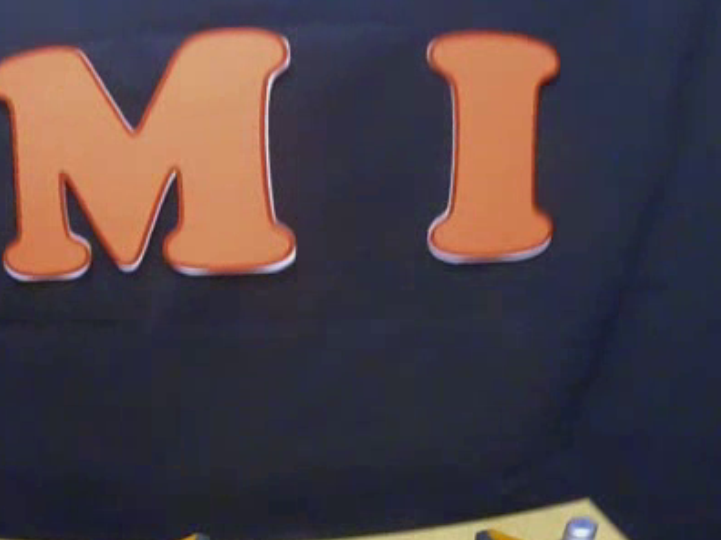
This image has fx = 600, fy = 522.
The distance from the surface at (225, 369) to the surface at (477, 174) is 15.5 inches.
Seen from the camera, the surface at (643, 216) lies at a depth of 27.7 inches.
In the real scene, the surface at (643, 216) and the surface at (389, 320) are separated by 14.1 inches, point to point.
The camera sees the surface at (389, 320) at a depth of 27.4 inches.
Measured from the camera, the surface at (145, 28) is 23.8 inches away.
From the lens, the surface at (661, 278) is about 28.4 inches away.
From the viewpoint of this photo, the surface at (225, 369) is 27.1 inches away.
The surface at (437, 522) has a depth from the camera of 30.2 inches.
